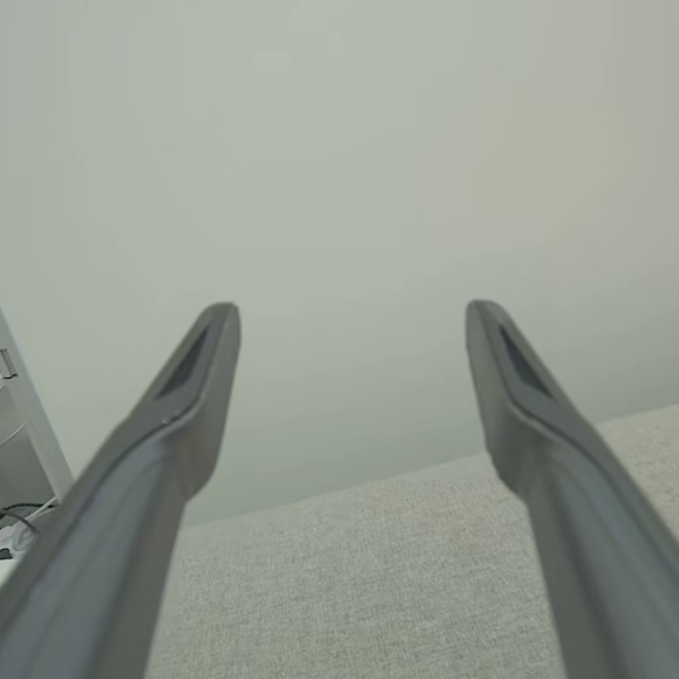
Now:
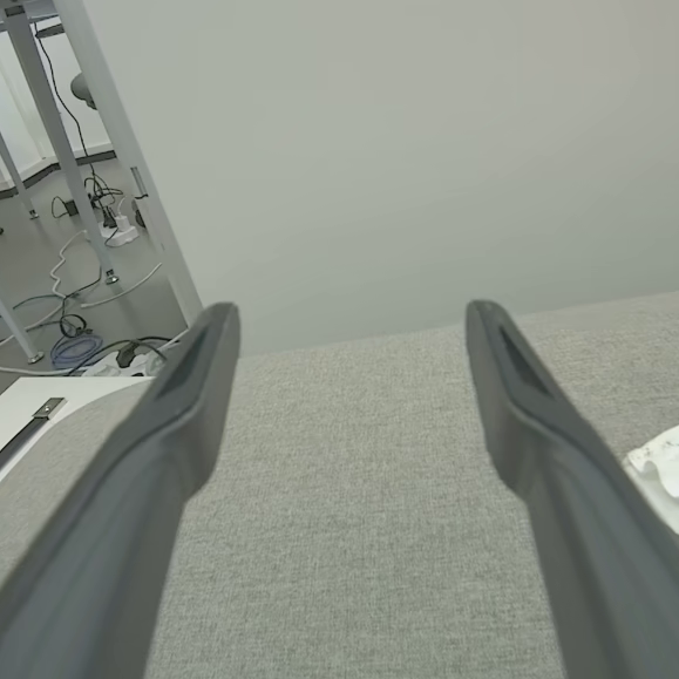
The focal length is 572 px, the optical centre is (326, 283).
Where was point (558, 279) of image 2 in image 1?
[415, 426]
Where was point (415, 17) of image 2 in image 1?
[269, 213]
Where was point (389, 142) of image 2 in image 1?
[254, 316]
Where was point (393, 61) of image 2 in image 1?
[252, 249]
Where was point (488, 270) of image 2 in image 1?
[353, 423]
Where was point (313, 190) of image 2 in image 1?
hidden
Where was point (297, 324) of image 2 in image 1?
hidden
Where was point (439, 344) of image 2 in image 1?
[300, 521]
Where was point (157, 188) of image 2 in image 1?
[28, 366]
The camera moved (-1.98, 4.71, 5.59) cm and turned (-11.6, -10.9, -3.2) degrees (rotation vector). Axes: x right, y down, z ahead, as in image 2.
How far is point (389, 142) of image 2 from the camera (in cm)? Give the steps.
Same point in image 1: (254, 316)
Lens distortion: small
Corrected for the turn = (254, 316) rotated by (11.6, 10.9, 3.2) degrees = (365, 198)
Shift in y = 198 - 142 = 56 px
Pixels from centre = 198 - 283 = -85 px
Depth = (focal length * move down - pixels from centre * move ahead) / shift = (572 * 4.71 - (-85) * 5.59) / 56 = (2694.12 - (-475.15)) / 56 = 3169.27 / 56 = 56.6 cm
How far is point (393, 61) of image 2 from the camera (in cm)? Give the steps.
Same point in image 1: (252, 249)
Lens distortion: small
Corrected for the turn = (252, 249) rotated by (11.6, 10.9, 3.2) degrees = (366, 129)
Shift in y = 129 - 61 = 68 px
Pixels from centre = 129 - 283 = -154 px
Depth = (focal length * move down - pixels from centre * move ahead) / shift = (572 * 4.71 - (-154) * 5.59) / 68 = (2694.12 - (-860.86)) / 68 = 3554.98 / 68 = 52.3 cm
